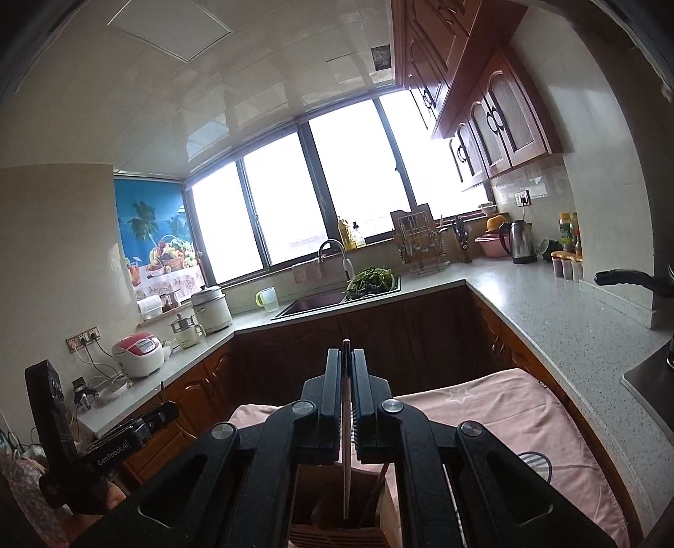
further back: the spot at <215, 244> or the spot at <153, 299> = The spot at <215, 244>
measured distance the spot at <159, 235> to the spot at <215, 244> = 0.62 meters
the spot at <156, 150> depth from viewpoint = 1.42 meters
